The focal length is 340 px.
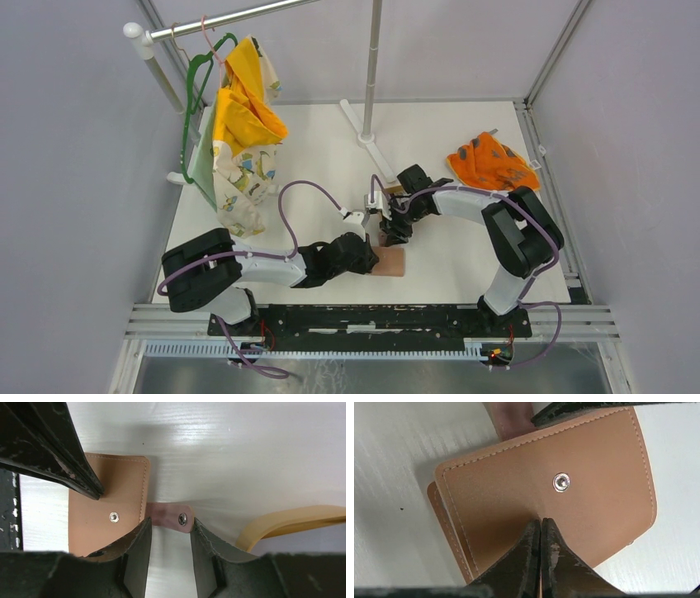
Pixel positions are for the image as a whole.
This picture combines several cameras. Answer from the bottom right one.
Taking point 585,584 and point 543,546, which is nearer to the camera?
point 585,584

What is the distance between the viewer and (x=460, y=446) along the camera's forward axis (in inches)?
6.05

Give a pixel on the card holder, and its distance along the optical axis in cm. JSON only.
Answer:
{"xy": [592, 491], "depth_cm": 16.4}

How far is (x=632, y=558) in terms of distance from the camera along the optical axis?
0.678 feet

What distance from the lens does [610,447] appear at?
0.541 feet

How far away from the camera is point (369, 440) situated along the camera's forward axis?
137mm

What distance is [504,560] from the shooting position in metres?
0.098

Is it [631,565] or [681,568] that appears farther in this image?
[681,568]

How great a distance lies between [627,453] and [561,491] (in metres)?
0.043

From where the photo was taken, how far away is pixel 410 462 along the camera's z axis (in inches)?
5.70

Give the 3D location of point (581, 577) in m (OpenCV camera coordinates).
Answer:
(0.013, 0.019, 0.082)

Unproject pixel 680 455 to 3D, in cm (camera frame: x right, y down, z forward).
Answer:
(10.2, -2.9, 21.7)

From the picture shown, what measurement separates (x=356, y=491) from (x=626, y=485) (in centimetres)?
12.4

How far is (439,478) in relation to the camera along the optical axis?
13.4 centimetres

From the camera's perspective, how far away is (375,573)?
144 mm

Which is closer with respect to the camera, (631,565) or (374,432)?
(374,432)

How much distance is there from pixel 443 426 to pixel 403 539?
0.051 m
